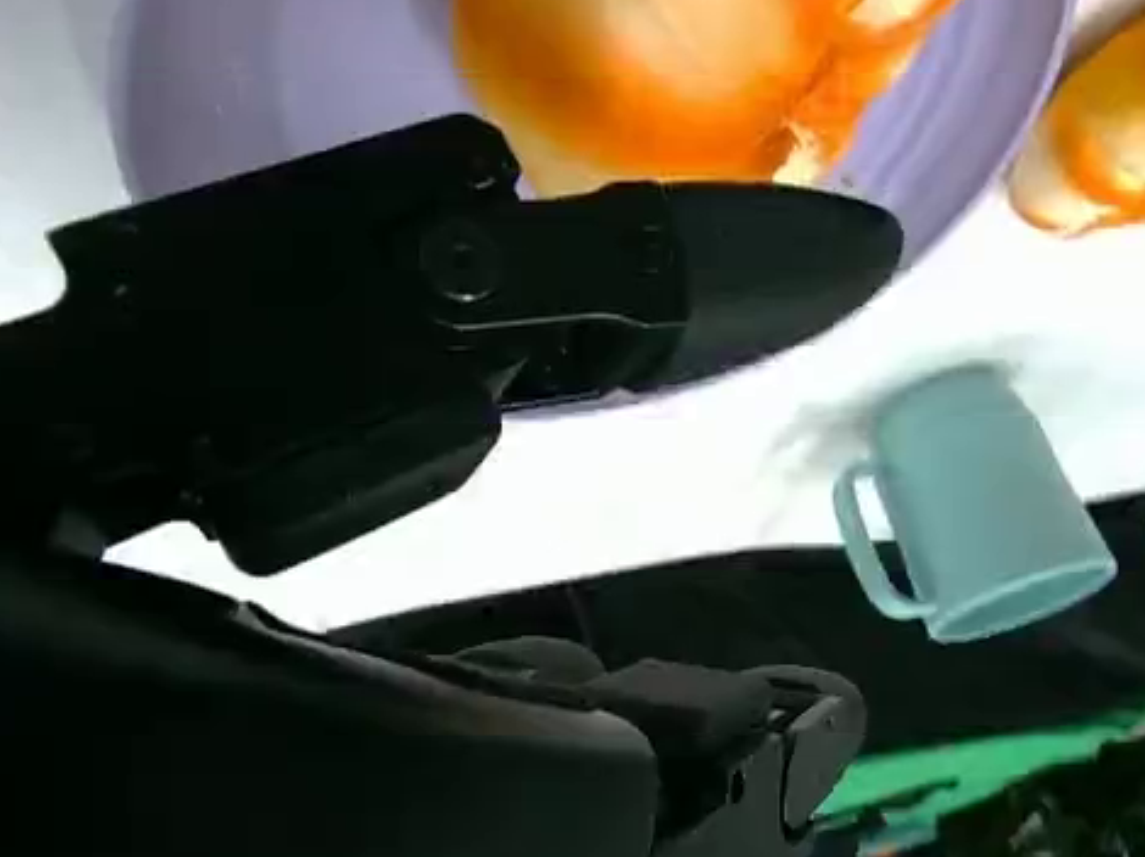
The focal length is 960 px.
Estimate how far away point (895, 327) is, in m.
0.35
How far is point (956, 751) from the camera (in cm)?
88.1
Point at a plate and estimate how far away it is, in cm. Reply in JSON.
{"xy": [278, 37], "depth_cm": 17.9}
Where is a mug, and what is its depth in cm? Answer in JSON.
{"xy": [1000, 539], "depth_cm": 36.7}
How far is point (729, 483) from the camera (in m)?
0.43
